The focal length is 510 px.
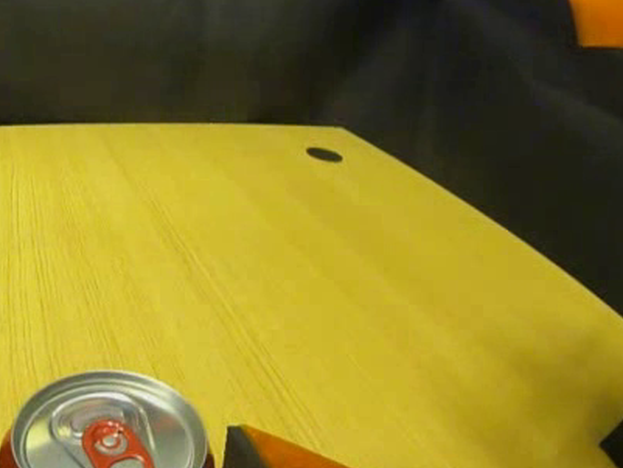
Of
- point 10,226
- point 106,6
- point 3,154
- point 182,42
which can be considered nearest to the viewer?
point 10,226

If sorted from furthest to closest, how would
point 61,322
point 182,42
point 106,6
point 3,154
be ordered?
point 182,42 → point 106,6 → point 3,154 → point 61,322

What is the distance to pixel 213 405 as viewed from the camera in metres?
0.24

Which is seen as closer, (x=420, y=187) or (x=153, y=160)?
(x=153, y=160)

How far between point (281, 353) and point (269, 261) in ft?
0.36

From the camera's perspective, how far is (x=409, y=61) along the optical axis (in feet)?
2.50

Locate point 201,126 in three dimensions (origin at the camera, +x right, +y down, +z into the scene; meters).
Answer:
(-0.149, -0.171, 0.662)

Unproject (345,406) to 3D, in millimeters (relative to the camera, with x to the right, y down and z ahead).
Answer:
(27, 111, 274)

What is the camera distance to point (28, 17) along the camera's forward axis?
512 mm

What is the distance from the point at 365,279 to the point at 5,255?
0.28m

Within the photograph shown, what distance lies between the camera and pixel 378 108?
2.594 feet

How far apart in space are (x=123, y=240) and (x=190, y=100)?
43.4 centimetres

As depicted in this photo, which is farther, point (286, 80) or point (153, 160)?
point (286, 80)

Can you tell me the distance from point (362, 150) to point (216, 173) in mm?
290

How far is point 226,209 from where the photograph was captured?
0.46m

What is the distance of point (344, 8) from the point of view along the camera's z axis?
70.8 centimetres

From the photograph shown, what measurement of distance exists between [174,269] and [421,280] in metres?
0.22

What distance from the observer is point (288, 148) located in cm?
65.9

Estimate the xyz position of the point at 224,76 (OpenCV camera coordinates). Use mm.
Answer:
(-122, -276, 722)

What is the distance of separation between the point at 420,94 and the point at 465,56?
114 mm

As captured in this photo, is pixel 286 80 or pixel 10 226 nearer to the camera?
pixel 10 226

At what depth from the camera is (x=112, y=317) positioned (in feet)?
0.92

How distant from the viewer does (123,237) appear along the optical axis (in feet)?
1.21
